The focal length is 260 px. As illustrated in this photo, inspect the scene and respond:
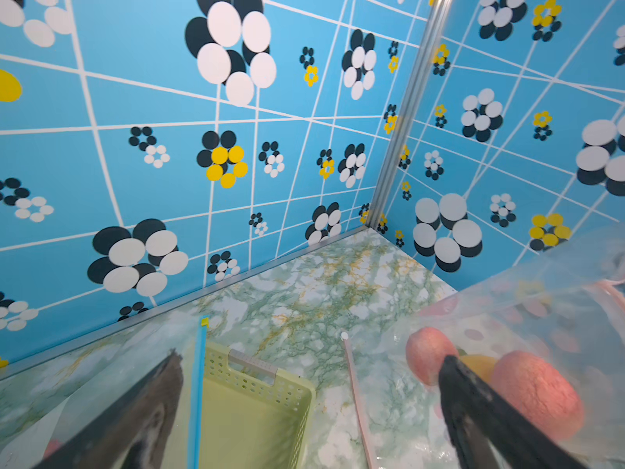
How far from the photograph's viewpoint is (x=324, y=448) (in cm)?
42.4

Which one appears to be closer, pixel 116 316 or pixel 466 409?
pixel 466 409

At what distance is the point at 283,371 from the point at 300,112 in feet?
1.561

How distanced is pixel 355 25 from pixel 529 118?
44.5 centimetres

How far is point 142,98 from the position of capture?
14.65 inches

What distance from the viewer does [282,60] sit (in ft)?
1.587

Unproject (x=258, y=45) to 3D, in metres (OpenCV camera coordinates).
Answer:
(-0.094, -0.309, 0.440)

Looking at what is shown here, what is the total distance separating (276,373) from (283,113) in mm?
458

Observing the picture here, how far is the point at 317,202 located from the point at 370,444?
526 mm

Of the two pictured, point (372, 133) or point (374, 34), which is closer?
point (374, 34)

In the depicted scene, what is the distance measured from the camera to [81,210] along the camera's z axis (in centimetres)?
39.6

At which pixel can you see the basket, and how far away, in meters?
[256,389], 0.435 meters

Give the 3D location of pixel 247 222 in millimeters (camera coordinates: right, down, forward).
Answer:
(-157, -30, 627)

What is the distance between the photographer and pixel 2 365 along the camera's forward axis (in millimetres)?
431

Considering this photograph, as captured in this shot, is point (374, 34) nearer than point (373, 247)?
Yes

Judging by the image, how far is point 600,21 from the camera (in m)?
0.488

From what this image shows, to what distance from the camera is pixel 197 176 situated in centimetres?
48.9

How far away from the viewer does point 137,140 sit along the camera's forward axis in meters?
0.395
